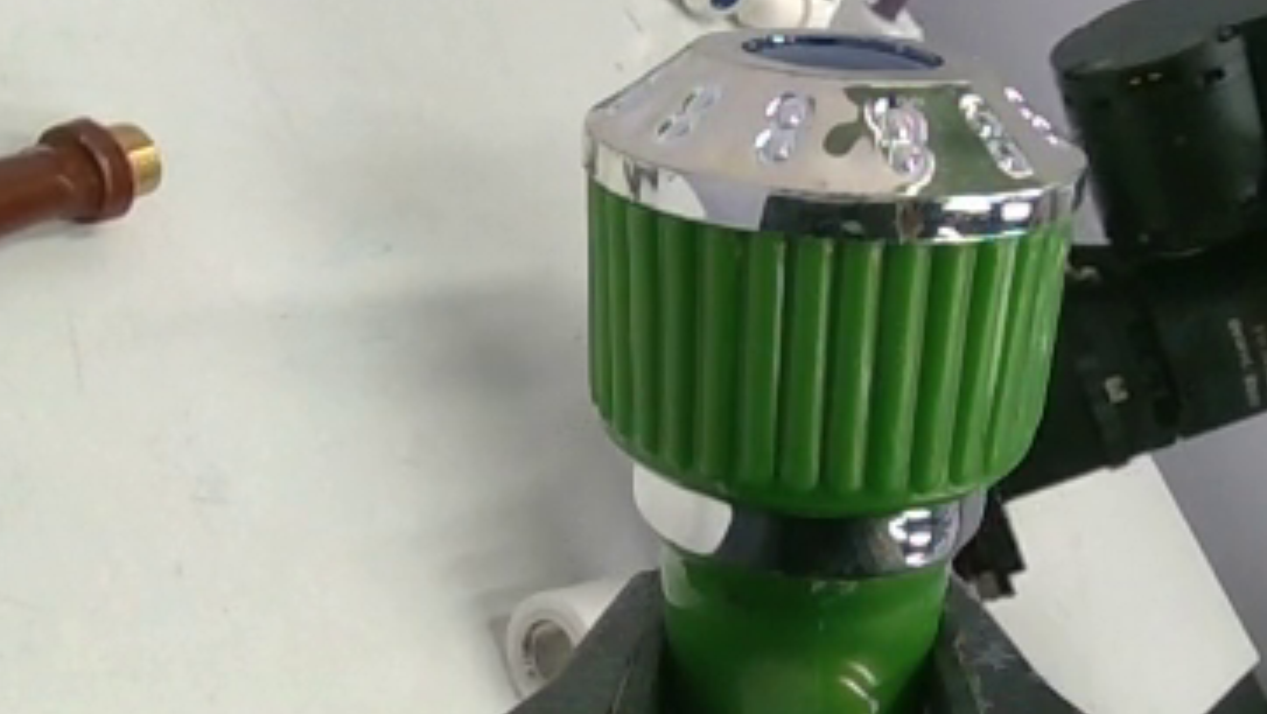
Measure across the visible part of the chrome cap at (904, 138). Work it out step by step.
Physical size ~ 3.7 cm
Edges: (590, 121), (1076, 148)
Size in the image = sqrt((1076 - 590)**2 + (148 - 121)**2) = 487 px
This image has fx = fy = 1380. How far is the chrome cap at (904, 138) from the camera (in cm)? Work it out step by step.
Depth = focal length * physical size / size in the image = 1380 * 3.7 / 487 = 10.5 cm
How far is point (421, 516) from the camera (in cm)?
40.9
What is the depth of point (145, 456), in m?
0.35
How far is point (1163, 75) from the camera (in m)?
0.33
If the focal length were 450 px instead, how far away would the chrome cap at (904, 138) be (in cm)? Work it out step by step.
Depth = focal length * physical size / size in the image = 450 * 3.7 / 487 = 3.4 cm
